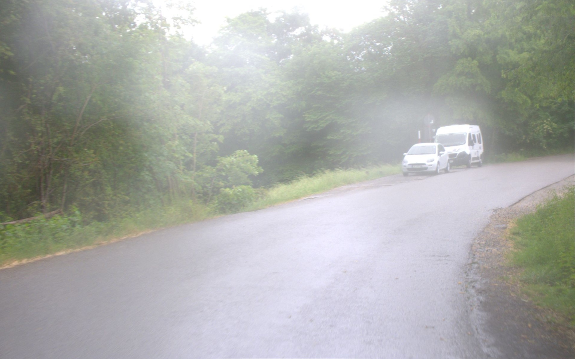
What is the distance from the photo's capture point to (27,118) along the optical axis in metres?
28.3

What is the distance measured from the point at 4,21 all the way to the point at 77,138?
371 cm

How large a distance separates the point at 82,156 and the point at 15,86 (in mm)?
3753

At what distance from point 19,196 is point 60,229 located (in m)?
9.06

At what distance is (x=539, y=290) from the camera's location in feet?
40.3

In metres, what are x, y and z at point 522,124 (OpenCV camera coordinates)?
(17.27, -3.72, 74.80)

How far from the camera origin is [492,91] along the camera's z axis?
7323cm

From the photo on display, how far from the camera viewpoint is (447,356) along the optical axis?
8.12 m

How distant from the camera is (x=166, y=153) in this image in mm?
28965

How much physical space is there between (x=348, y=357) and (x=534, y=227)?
12557mm

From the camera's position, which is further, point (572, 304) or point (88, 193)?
point (88, 193)

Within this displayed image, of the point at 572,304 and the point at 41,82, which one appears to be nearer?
the point at 572,304

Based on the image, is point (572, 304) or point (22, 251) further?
point (22, 251)

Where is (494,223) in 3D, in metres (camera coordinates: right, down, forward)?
(4.29, 0.97, 21.05)

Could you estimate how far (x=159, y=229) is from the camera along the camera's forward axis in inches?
753

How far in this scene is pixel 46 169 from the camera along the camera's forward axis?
26267 millimetres

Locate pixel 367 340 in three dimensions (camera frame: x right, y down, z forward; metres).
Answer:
(0.70, 1.39, 8.70)

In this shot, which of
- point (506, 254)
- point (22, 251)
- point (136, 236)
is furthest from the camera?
point (136, 236)

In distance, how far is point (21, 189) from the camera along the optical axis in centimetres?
2446

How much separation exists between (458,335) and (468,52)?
65.0 m

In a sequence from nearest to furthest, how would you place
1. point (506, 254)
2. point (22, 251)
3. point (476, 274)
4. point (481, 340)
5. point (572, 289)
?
point (481, 340)
point (572, 289)
point (476, 274)
point (22, 251)
point (506, 254)

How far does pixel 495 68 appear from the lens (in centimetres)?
7642

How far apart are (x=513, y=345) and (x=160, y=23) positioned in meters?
24.8
